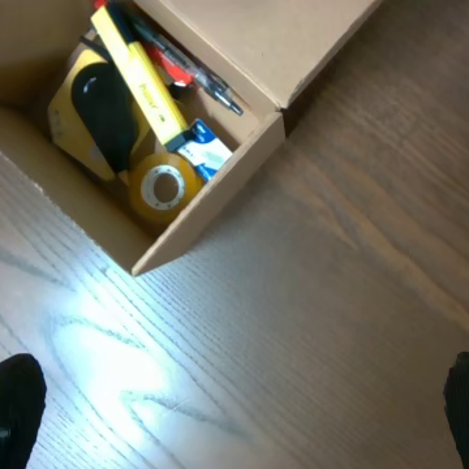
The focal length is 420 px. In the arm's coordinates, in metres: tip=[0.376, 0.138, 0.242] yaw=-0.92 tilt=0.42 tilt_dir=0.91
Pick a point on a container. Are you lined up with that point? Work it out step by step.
Container: pixel (218, 184)
Spot straight below the gripper: (275, 268)
Offset right in the image ≈ -0.030 m
Offset up in the image ≈ 0.059 m
Image right, in the arm's axes = (cos(yaw), sin(yaw)) = (cos(-0.92), sin(-0.92)) = (0.606, -0.796)
Image up, in the arm's axes = (-sin(yaw), cos(yaw)) = (0.796, 0.606)
Move = offset right × image right + offset up × image up = -0.030 × (0.606, -0.796) + 0.059 × (0.796, 0.606) = (0.029, 0.060) m
Target = tip + move = (0.376, 0.138) + (0.029, 0.060) = (0.405, 0.198) m
Distance to move = √(0.029² + 0.060²) = 0.067 m
Lined up (within 0.02 m)? 0.067 ≥ 0.02, so no
